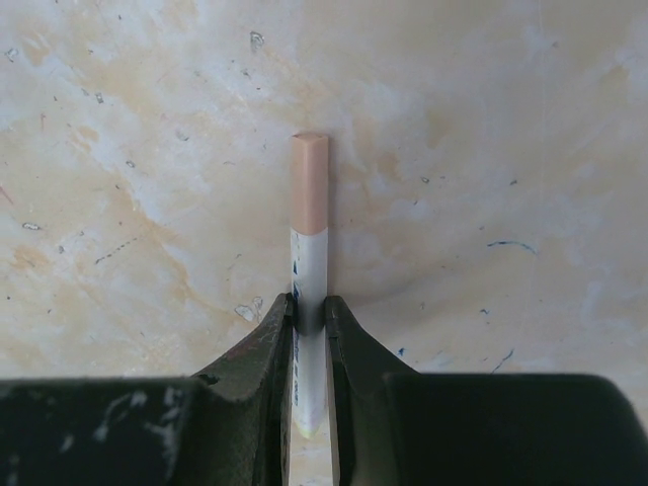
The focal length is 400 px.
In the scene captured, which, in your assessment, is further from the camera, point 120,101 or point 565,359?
point 565,359

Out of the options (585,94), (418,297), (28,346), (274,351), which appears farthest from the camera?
(28,346)

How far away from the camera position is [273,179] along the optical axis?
0.441 feet

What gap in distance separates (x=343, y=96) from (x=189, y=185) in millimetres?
60

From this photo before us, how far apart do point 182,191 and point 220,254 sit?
0.026 m

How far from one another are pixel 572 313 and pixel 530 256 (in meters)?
0.031

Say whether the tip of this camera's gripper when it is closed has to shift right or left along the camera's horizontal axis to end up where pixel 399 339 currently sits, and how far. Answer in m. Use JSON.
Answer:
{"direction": "right", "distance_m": 0.034}

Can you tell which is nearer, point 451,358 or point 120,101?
point 120,101

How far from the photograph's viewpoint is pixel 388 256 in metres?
0.143

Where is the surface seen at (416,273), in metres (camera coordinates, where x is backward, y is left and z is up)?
(-0.145, -0.034, -0.010)

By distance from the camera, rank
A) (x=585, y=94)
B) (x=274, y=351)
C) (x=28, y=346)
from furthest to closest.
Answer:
(x=28, y=346)
(x=585, y=94)
(x=274, y=351)

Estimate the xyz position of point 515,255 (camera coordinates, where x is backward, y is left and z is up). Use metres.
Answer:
(-0.140, -0.068, -0.003)

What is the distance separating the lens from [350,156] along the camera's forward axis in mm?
130

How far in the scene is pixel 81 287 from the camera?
156 millimetres

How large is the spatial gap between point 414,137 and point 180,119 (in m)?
0.076

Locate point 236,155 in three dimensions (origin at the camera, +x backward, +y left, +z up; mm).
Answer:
(-132, 29, 30)

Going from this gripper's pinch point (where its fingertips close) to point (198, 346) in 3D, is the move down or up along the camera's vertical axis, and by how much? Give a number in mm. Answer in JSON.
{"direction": "down", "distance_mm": 22}

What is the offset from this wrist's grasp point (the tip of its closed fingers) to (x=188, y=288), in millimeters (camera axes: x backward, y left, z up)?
(-4, 49, 4)

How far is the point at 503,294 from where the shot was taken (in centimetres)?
14.6

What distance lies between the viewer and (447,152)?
0.418 ft

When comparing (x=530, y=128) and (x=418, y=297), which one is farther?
(x=418, y=297)

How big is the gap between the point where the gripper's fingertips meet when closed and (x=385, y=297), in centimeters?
2.7

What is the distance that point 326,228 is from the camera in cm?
13.5

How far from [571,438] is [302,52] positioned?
117mm

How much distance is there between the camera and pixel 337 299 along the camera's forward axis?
13.6cm

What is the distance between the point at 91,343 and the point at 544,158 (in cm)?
18.8

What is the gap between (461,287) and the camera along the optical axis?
14.6 cm
